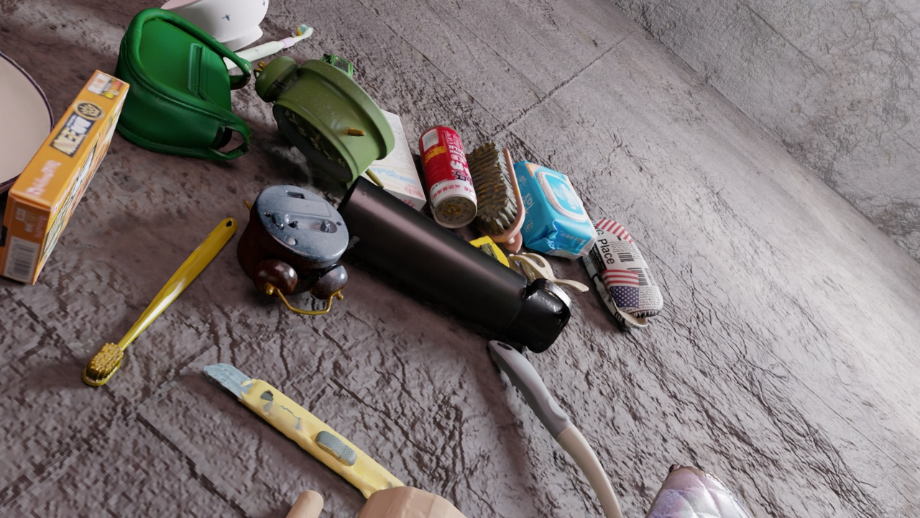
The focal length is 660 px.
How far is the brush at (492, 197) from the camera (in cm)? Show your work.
Edge pixels: (492, 142), (510, 252)
Actual size parallel to the image plane ~ 13.6 cm
Size in the image = sqrt((510 - 492)**2 + (252 - 142)**2) = 111 px
Distance = focal length * actual size / size in the image = 660 * 13.6 / 111 = 80.9 cm
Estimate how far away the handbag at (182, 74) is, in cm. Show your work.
Edge pixels: (170, 11), (170, 154)
Actual size parallel to the image plane ~ 13.0 cm
Size in the image = 154 - 11 = 143 px
Distance = focal length * actual size / size in the image = 660 * 13.0 / 143 = 60.0 cm
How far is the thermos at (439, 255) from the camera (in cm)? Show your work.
Edge pixels: (338, 205), (561, 332)
Actual size parallel to the image plane ~ 24.5 cm
Size in the image = sqrt((561 - 338)**2 + (332 - 205)**2) = 257 px
Distance = focal length * actual size / size in the image = 660 * 24.5 / 257 = 62.9 cm
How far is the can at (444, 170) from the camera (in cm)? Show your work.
Edge pixels: (434, 126), (460, 227)
Actual size parallel to the image plane ~ 12.2 cm
Size in the image = sqrt((460 - 434)**2 + (227 - 126)**2) = 104 px
Distance = focal length * actual size / size in the image = 660 * 12.2 / 104 = 77.4 cm
